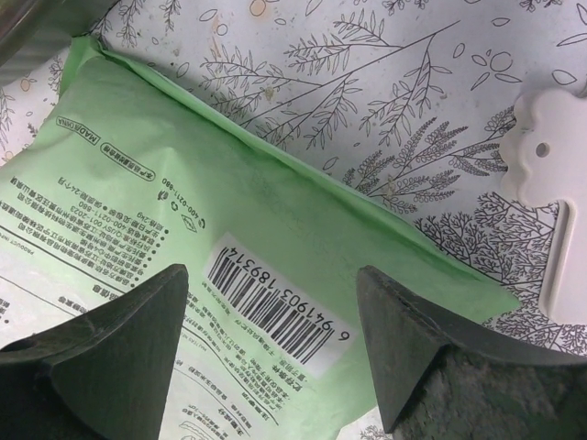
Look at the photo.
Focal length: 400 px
(1) How far from the camera would you say the spot at pixel x=550, y=291 is?
[A] 18 centimeters [B] 5 centimeters [C] 35 centimeters [D] 10 centimeters
Solution: [A] 18 centimeters
(2) how far away is the spot at pixel x=83, y=291 from the spot at pixel x=160, y=86
[A] 11 centimeters [B] 3 centimeters [C] 6 centimeters [D] 1 centimeter
Solution: [A] 11 centimeters
(3) What's the 3D distance the spot at pixel x=480, y=24 to the spot at pixel x=562, y=346?
[A] 27 centimeters [B] 5 centimeters [C] 15 centimeters [D] 8 centimeters
Solution: [C] 15 centimeters
(4) So how far away from us is the spot at pixel x=248, y=397 in this picture?
[A] 19 centimeters [B] 12 centimeters
Solution: [A] 19 centimeters
(5) I want to know how far the spot at pixel x=364, y=140 is from the camera.
[A] 20 centimeters [B] 34 centimeters [C] 58 centimeters
Solution: [A] 20 centimeters
(6) So how far away from us is the spot at pixel x=562, y=346 in this picture?
[A] 19 centimeters [B] 32 centimeters [C] 6 centimeters [D] 11 centimeters
Solution: [A] 19 centimeters
(7) Guess how far the spot at pixel x=160, y=86 is from the lens.
[A] 6 centimeters [B] 38 centimeters [C] 21 centimeters [D] 12 centimeters
Solution: [C] 21 centimeters
